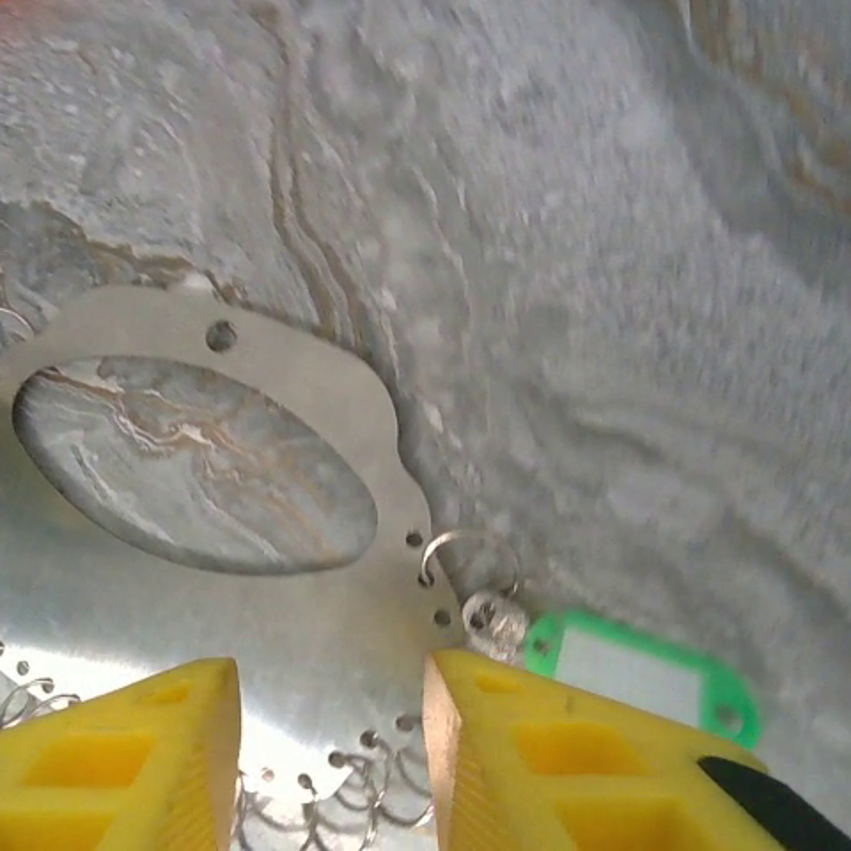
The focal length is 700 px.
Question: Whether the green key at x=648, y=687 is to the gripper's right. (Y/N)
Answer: Y.

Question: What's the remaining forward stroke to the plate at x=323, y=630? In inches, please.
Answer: In the pointing direction, the distance still to close between the jaws and the plate at x=323, y=630 is 2.7 inches.

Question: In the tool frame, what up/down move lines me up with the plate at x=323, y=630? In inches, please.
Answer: The TCP, moving up or down in the gripper frame to center on the plate at x=323, y=630, needs to go 2.0 inches down.

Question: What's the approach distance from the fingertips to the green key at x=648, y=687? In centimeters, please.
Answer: In the gripper's forward direction, the gap from the tips to the green key at x=648, y=687 measures 4.5 centimeters.

